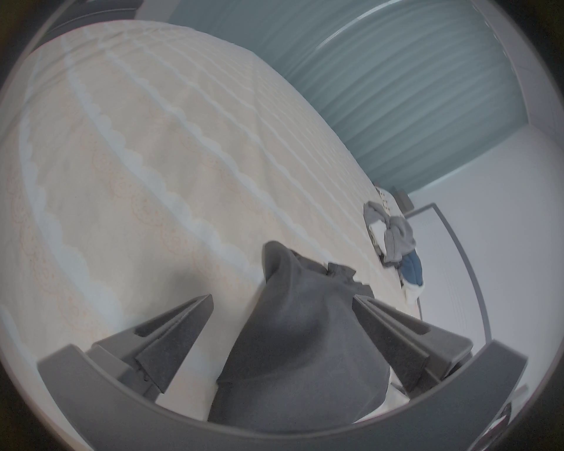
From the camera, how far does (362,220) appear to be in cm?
41.6

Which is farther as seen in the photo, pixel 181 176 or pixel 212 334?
pixel 181 176

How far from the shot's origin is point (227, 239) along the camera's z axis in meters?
0.12

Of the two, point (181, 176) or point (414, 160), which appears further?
point (414, 160)

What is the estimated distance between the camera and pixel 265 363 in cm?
8.5

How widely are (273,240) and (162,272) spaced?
101 mm

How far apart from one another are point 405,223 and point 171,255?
59.1 centimetres

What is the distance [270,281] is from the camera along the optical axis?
127 mm

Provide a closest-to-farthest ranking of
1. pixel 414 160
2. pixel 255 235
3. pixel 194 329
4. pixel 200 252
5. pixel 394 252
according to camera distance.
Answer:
pixel 194 329, pixel 200 252, pixel 255 235, pixel 394 252, pixel 414 160

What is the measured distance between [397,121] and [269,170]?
1.54 m

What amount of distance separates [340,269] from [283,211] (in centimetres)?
10.3

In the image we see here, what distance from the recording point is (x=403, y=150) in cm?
111.9

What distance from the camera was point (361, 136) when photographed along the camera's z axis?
3.836ft

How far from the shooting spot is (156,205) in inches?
3.47

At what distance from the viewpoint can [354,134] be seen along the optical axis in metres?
1.18

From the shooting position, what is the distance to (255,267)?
0.410 feet

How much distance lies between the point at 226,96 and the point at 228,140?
12.7 centimetres

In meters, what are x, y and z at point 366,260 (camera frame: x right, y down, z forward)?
(0.191, 0.078, 0.310)

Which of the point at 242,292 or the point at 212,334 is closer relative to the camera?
the point at 212,334

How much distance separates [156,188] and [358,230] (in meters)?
0.38

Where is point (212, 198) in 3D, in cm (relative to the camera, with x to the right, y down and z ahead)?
(-5.9, -2.3, 12.3)

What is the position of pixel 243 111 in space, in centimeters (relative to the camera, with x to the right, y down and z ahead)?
(-6.3, -19.2, 21.5)

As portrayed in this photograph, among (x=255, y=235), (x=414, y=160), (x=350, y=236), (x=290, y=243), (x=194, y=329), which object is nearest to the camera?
(x=194, y=329)
